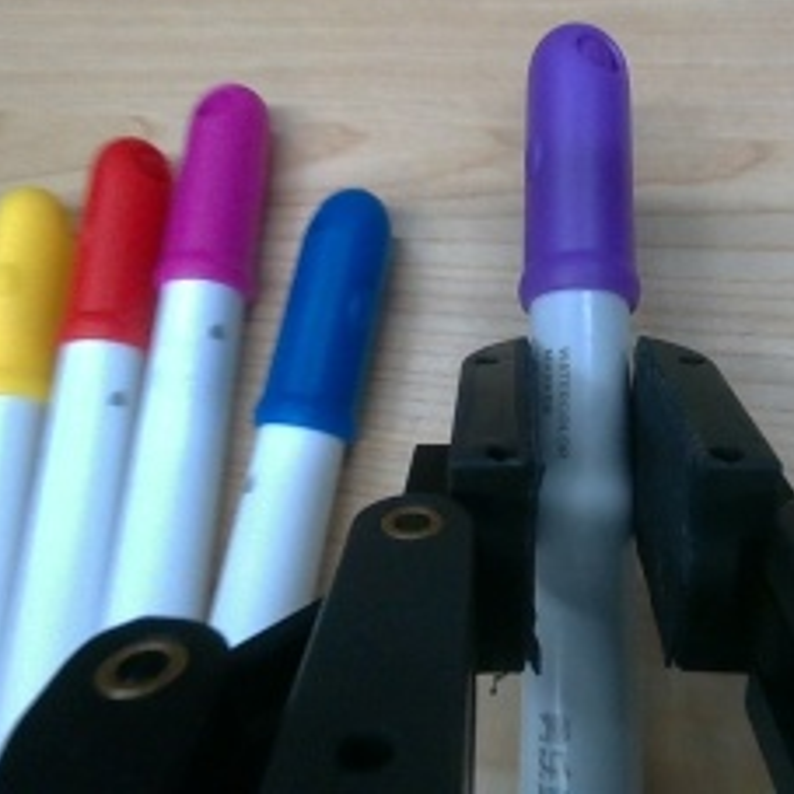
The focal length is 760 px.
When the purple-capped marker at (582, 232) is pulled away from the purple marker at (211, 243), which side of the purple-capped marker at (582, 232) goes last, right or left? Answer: left
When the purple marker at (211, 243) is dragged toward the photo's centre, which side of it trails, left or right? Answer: left
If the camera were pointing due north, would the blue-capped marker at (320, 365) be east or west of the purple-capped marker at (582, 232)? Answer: west
